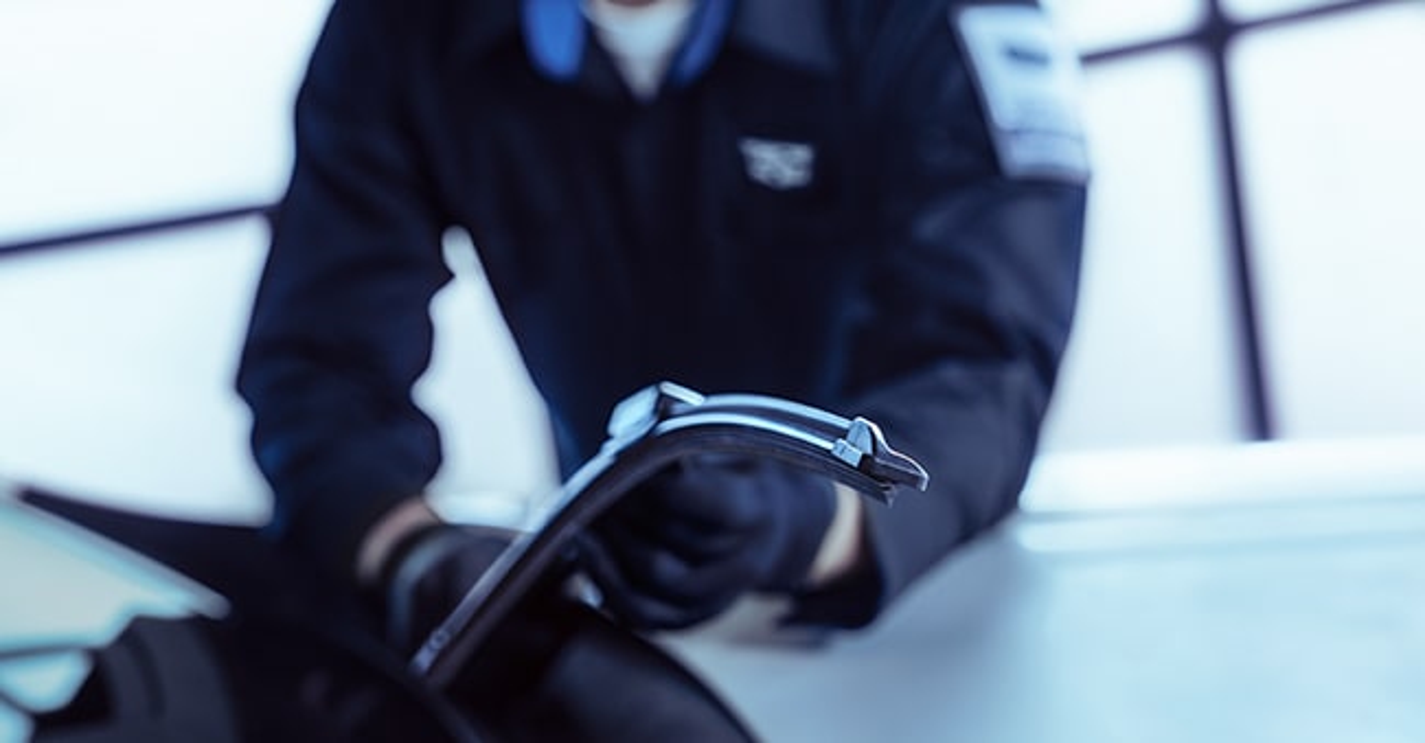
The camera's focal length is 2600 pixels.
Could you figure out which of the wiper arm and the black glove @ (707, 540) is farther away? Use a full sentence.
Of the wiper arm and the black glove @ (707, 540), the one sitting further away is the black glove.
Are the camera and pixel (888, 176) less than 1 m apart?
no
What is the depth value of the glass pane @ (1152, 270), in metres? Use a full sentence.
The range from the camera to the glass pane @ (1152, 270) is 2.63 m.
Could you check which is nearer to the camera, pixel (126, 616) or pixel (404, 42)? Use a full sentence.
Between pixel (404, 42) and pixel (126, 616), the nearer to the camera turns out to be pixel (126, 616).
How far away does pixel (1329, 211) sit from the point where this was shot, in metres? Tell me briefly.
The z-distance from the camera to pixel (1329, 211) is 2.56 m.
For the log: distance between the wiper arm @ (643, 456) and the black glove @ (707, 540), in metres? Use a full sentence.
Between the wiper arm @ (643, 456) and the black glove @ (707, 540), the distance is 0.21 m.
